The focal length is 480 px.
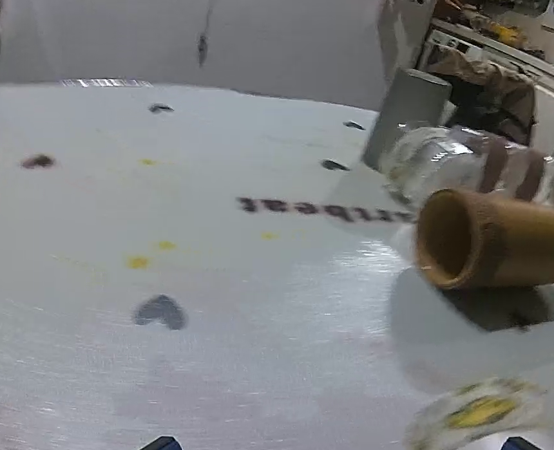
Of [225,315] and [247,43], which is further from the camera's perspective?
[247,43]

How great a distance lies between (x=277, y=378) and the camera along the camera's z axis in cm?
23.0

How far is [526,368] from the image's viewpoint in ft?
0.889

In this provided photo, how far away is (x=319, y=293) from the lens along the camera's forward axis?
0.299m

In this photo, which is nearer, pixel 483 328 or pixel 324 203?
pixel 483 328

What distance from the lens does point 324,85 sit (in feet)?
4.318

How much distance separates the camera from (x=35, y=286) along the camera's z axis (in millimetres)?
257

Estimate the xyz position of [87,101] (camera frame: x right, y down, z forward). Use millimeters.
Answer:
(-236, -162, 555)

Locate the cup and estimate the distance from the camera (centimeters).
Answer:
[471,413], 15.8 centimeters

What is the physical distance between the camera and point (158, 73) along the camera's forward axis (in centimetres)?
121.0

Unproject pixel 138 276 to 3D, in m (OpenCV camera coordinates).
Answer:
(-0.084, 0.028, 0.282)

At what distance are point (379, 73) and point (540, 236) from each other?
110.7 centimetres

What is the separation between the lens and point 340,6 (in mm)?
1204

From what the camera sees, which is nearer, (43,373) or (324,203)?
(43,373)

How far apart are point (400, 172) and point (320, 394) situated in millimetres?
266

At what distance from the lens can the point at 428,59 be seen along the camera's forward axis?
1.334 m

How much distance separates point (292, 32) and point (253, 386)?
3.836 ft

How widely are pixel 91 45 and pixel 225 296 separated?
109.5 cm
